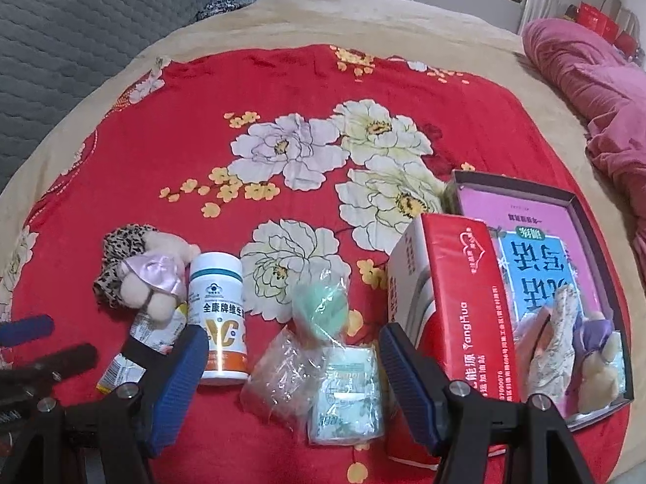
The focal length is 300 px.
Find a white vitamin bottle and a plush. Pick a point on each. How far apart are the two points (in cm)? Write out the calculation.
White vitamin bottle: at (220, 324), depth ≈ 22.1 cm
Plush: at (156, 284), depth ≈ 22.1 cm
Gap across the image ≈ 6.0 cm
Depth gap = 22.1 − 22.1 = 0.0 cm
Straight-line distance = √(gap across the image² + depth gap²) = √(6.0² + 0.0²) = 6.0 cm
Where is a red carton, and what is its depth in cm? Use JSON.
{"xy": [471, 299], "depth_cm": 17.4}
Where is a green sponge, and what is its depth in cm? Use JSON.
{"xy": [321, 306], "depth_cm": 21.0}
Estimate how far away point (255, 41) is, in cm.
67.0
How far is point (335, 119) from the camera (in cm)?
42.1
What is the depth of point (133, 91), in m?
0.537
